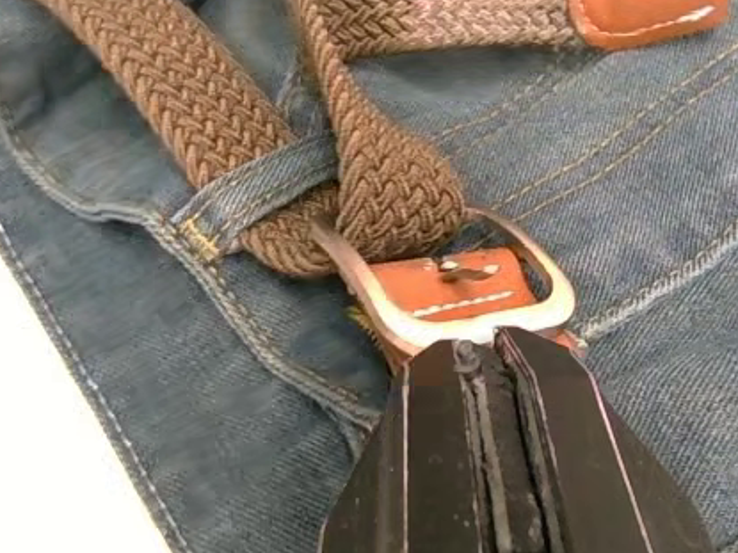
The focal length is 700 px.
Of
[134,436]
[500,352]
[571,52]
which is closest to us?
[500,352]

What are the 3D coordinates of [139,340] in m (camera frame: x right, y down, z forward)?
(-0.040, 0.011, 0.127)

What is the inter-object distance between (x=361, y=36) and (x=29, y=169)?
0.07m

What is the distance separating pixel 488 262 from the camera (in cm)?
11.1

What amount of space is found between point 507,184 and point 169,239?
64 mm

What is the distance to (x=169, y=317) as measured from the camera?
12.9 cm

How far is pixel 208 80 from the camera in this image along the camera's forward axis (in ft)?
0.45

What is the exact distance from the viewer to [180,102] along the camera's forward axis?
133mm

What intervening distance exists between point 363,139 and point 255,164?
0.02 meters

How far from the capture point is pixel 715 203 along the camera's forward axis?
121 millimetres

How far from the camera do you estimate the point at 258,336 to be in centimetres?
11.8

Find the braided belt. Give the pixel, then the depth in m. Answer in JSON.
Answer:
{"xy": [143, 43], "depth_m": 0.140}

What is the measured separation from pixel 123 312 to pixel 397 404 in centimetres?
7.7

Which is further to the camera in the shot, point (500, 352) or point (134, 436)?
point (134, 436)

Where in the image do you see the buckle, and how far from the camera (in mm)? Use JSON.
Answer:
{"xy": [472, 274], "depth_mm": 107}

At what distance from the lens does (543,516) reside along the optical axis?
59 millimetres

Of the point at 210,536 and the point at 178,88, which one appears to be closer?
the point at 210,536

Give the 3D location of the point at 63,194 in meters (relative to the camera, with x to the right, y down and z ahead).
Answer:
(-0.060, -0.016, 0.145)

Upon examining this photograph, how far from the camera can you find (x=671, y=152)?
0.13m
